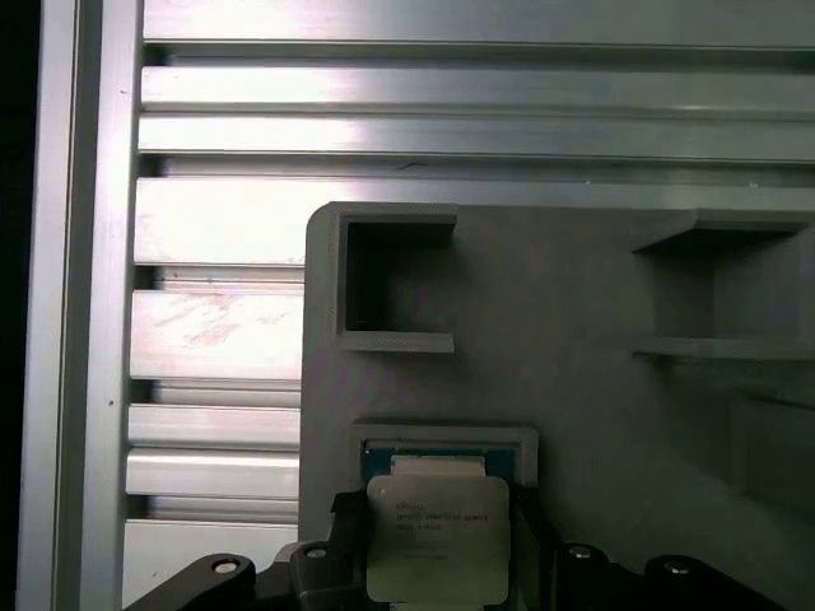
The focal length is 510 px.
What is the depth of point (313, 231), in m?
0.17
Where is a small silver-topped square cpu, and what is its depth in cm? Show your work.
Pixel: (439, 546)
Endpoints: (372, 539), (510, 541)
Size in the image = sqrt((510 - 372)**2 + (541 - 539)**2) = 138 px
Real size ~ 4.1 cm
Depth = focal length * real size / size in the image = 510 * 4.1 / 138 = 15.2 cm
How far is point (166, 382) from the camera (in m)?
0.18
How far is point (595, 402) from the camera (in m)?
0.17
